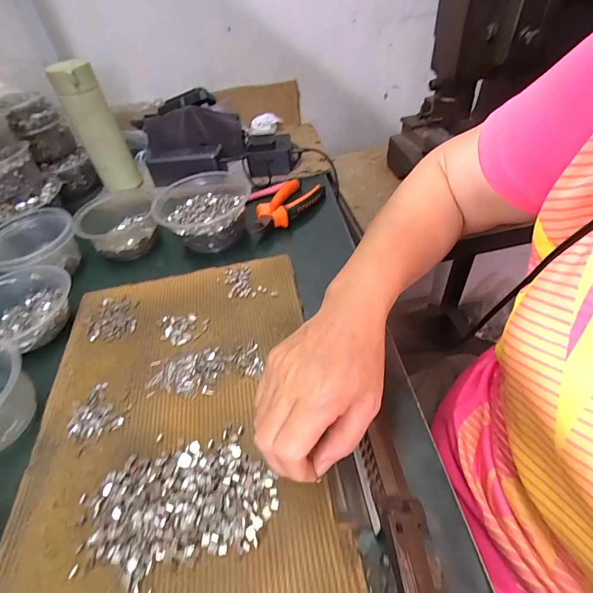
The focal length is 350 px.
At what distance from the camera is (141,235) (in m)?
0.499

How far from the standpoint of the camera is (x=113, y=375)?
362 mm

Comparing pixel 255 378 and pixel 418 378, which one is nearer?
pixel 255 378

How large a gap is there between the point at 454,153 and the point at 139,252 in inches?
16.07

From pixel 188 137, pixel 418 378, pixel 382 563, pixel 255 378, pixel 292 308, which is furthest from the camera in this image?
pixel 188 137

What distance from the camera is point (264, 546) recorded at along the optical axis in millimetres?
245

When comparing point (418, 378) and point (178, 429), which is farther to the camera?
point (418, 378)

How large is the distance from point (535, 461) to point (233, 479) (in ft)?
0.685

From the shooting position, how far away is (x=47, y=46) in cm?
55.5

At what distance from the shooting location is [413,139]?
57.8cm

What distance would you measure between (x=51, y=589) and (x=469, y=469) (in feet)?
1.079

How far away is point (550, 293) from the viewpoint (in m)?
0.219

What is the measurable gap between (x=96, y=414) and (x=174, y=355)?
87 mm

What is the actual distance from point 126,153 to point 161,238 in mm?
203

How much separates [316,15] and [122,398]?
0.703m

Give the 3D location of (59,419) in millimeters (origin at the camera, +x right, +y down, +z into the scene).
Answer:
(-223, 116, 331)

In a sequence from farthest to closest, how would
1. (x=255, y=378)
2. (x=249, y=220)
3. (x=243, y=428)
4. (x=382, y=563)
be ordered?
(x=249, y=220), (x=255, y=378), (x=243, y=428), (x=382, y=563)

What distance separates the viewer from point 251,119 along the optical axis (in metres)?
0.744

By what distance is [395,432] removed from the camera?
11.74 inches

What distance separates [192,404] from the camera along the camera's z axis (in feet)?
1.081

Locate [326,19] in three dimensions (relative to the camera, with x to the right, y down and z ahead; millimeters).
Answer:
(57, -524, 667)

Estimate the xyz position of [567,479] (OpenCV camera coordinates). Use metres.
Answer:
(0.150, 0.101, 0.195)

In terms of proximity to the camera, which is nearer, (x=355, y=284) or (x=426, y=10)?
(x=355, y=284)
